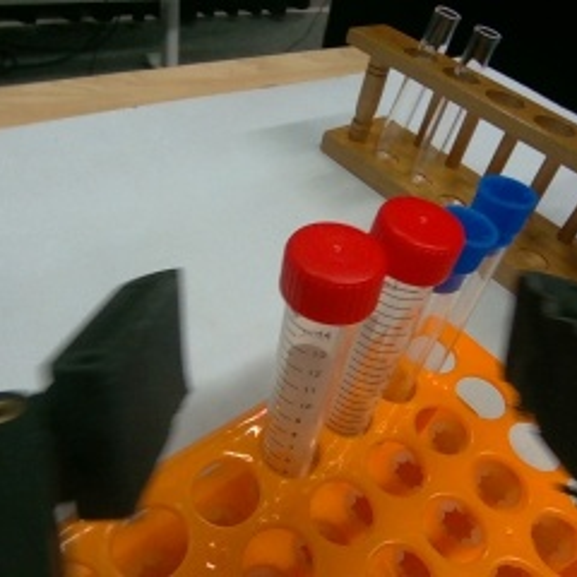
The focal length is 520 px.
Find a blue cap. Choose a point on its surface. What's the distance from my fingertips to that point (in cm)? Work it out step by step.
Where the fingertips would meet: pixel (345, 319), depth ≈ 11.2 cm
Blue cap: pixel (506, 200), depth ≈ 14.3 cm
Forward = object depth - fingertip depth = 14.3 - 11.2 = 3.1 cm
Right of the fingertips ≈ 4.7 cm
Down from the fingertips ≈ -3.1 cm
Total distance = sqrt(forward^2 + right^2 + down^2) = sqrt(3.1^2 + 4.7^2 + (-3.1)^2) = 6.4 cm
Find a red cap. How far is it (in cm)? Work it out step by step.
Location: (335, 260)
Opposite edges: (284, 261), (380, 285)
Size in the image = sqrt((380 - 284)^2 + (285 - 261)^2) = 99 px
Real size ≈ 1.9 cm
Depth = focal length * real size / size in the image = 520 * 1.9 / 99 = 10.0 cm
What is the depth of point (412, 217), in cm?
11.7
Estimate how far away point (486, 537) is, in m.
0.142
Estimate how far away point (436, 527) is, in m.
0.145
